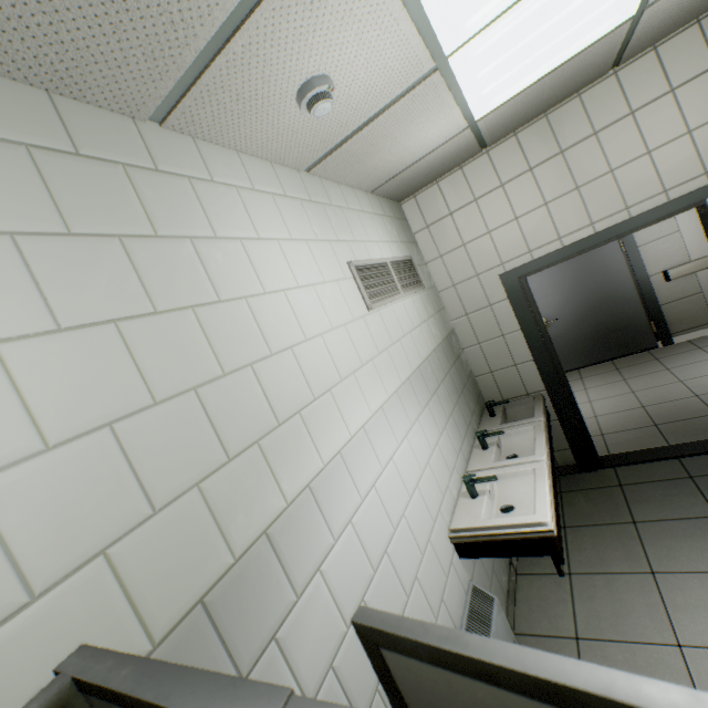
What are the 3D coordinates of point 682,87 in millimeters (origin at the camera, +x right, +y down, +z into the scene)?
(2420, -1963, 2611)

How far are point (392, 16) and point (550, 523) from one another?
237 centimetres

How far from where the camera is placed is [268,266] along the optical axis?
5.14 feet

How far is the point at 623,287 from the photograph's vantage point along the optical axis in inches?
222

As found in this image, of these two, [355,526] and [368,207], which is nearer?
[355,526]

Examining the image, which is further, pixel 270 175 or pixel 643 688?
pixel 270 175

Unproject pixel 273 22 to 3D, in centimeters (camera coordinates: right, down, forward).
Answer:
(-25, -104, 111)

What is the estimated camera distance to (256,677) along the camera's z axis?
3.11 feet

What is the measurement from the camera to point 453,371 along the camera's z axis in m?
3.28

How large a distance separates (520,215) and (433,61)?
199 centimetres

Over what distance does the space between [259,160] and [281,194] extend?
182 mm

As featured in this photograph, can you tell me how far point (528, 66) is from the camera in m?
2.10

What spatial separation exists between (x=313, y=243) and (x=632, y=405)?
15.0 ft

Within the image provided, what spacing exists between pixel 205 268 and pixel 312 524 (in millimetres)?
1003

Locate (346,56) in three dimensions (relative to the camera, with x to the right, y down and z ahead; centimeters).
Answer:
(-3, -116, 139)

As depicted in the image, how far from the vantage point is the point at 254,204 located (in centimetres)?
164

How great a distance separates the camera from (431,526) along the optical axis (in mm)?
1998

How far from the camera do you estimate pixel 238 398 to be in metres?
1.20

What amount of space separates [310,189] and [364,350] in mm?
1029

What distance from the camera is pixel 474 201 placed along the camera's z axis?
340cm

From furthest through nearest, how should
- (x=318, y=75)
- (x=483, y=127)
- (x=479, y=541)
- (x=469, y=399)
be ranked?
(x=469, y=399) → (x=483, y=127) → (x=479, y=541) → (x=318, y=75)

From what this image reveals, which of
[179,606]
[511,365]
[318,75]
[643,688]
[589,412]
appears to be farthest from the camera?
[589,412]

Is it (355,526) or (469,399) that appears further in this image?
(469,399)
